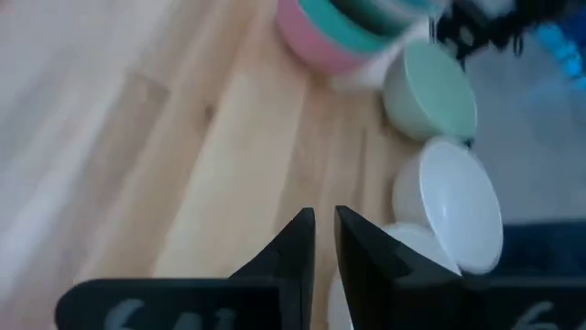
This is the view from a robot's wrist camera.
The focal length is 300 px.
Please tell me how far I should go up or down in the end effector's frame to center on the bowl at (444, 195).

Down: 113 mm.

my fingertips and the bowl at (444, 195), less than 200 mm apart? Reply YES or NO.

NO.

